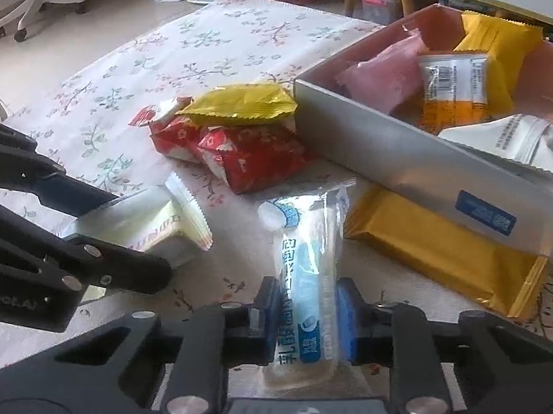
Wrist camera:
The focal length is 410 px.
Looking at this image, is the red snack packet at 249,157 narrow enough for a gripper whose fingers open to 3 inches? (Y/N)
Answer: Y
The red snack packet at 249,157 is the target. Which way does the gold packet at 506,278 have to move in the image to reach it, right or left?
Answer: left
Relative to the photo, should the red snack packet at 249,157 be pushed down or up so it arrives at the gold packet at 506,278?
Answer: down
